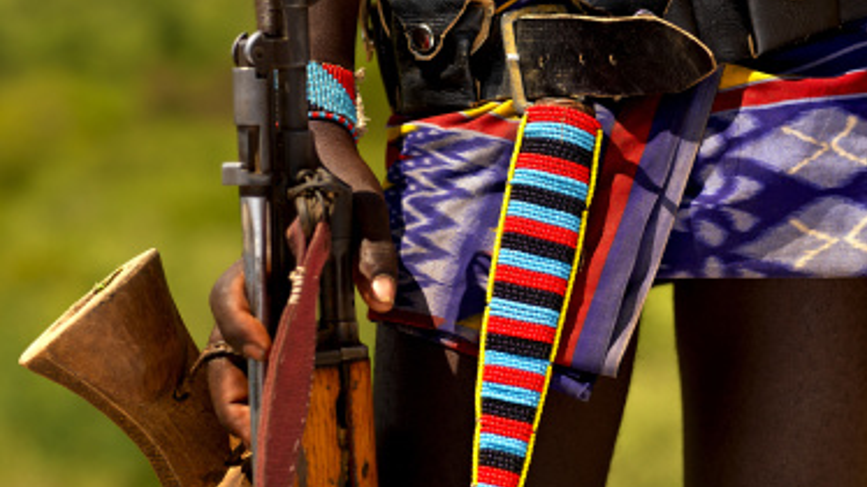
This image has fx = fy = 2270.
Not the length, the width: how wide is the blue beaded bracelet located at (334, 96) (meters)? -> Around 0.032 m across.
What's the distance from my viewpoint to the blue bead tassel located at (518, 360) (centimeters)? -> 132.1 cm from the camera.
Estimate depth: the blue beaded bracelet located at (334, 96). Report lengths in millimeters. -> About 1333 mm.
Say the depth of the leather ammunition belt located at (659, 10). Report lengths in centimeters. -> 133.5 cm from the camera.
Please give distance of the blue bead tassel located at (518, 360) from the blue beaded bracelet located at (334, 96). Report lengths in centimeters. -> About 18.9 cm.
